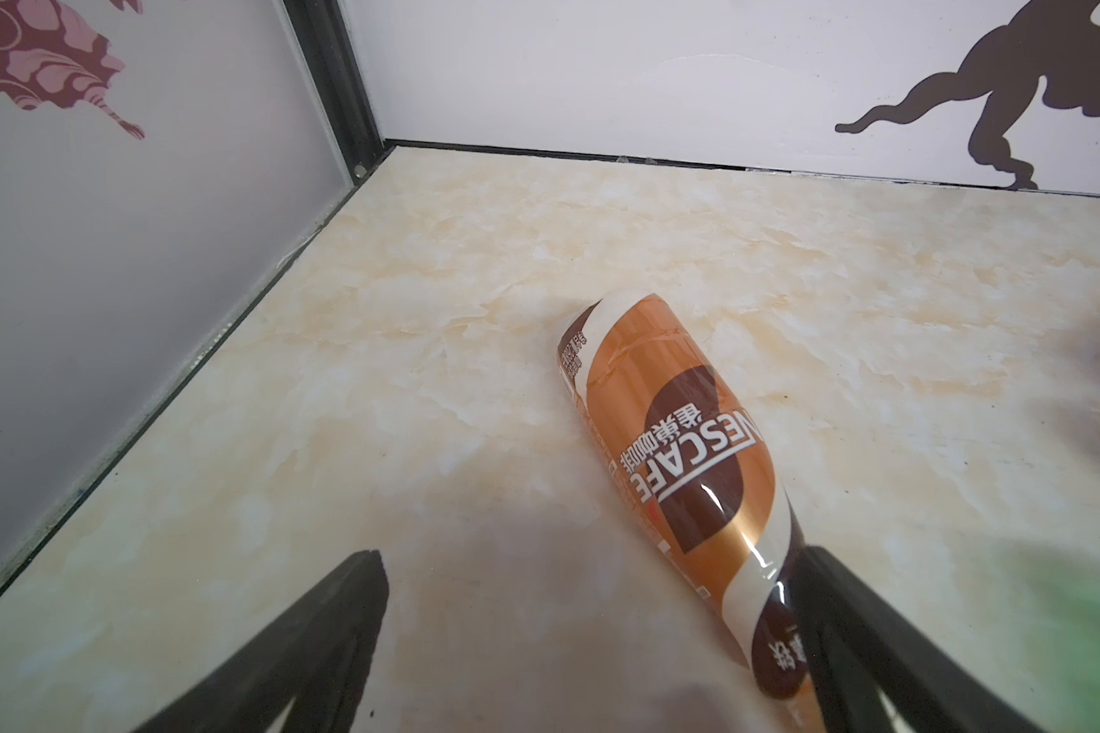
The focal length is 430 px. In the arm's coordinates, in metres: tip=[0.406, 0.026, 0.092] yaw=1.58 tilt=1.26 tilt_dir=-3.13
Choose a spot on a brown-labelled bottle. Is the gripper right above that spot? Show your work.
Brown-labelled bottle: at (680, 444)
Spot straight below the gripper: (579, 660)
Gap right in the image ≈ 0.034 m
Gap up in the image ≈ 0.047 m
Image right, in the arm's axes = (cos(yaw), sin(yaw)) = (cos(1.58), sin(1.58)) = (-0.009, 1.000)
Image up, in the arm's axes = (-sin(yaw), cos(yaw)) = (-1.000, -0.009)
Move = gap right × image right + gap up × image up = 0.034 × (-0.009, 1.000) + 0.047 × (-1.000, -0.009) = (-0.047, 0.034) m
New position = tip + move = (0.406, 0.026) + (-0.047, 0.034) = (0.359, 0.060) m
Distance to move = √((-0.047)² + 0.034²) = 0.058 m
Lined up (within 0.02 m)? 0.058 ≥ 0.02, so no
